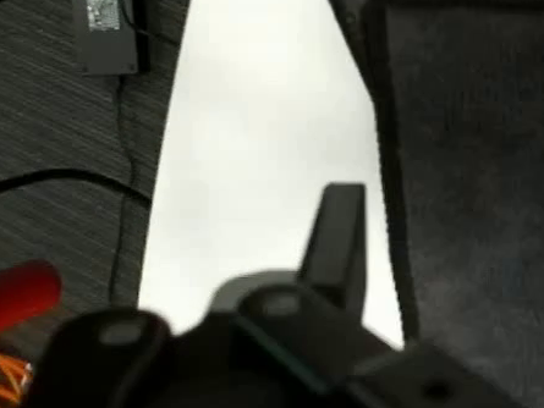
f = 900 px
What is the true 3D distance from point 53,139 to point 496,145 in cm?
Answer: About 123.6 centimeters.
Based on this photo, what's the distance between point 122,92 and point 473,240 in cm?
Answer: About 113.0 centimeters.
Need the farther of point 473,240 and point 122,92 from the camera.
Answer: Point 122,92.
Between point 263,248 and point 97,186, how far is it in cm?
Answer: About 113.9 centimeters.
